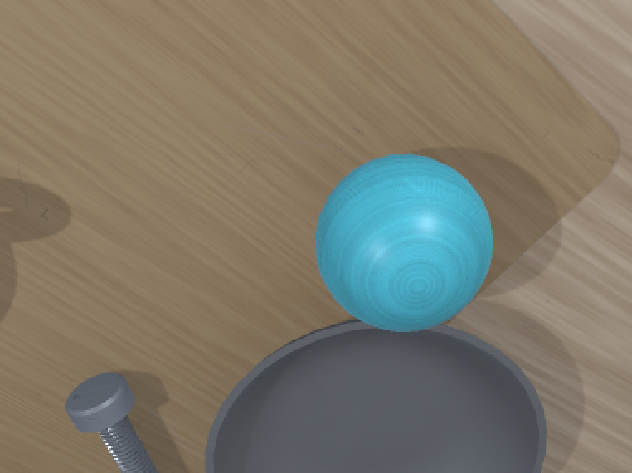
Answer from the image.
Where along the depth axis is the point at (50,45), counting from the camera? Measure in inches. Looks like 8.8 in.
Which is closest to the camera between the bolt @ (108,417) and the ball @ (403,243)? Going with the ball.
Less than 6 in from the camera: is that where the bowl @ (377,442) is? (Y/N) N.
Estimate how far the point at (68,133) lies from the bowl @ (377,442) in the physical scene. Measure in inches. Around 6.4 in, point to point.
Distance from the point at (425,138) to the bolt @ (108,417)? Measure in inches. It comes to 5.7 in.
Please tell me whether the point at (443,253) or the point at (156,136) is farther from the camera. The point at (156,136) is farther.
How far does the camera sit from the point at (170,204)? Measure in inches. It's about 9.7 in away.
